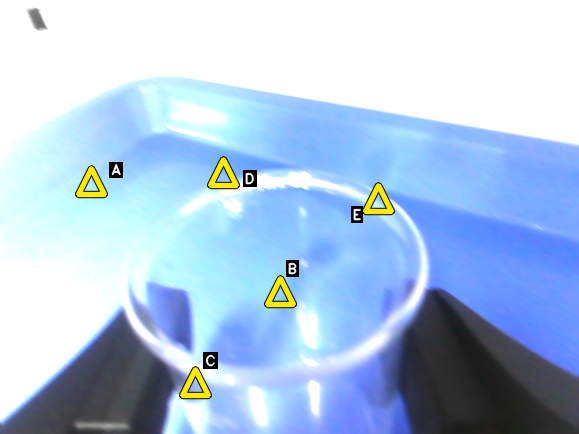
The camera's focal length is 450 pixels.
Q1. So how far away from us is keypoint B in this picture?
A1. 146 mm

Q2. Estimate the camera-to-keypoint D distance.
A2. 250 mm

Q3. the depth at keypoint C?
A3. 85 mm

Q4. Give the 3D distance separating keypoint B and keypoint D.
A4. 119 mm

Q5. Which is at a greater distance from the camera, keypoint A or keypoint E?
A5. keypoint A

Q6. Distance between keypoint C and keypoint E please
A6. 116 mm

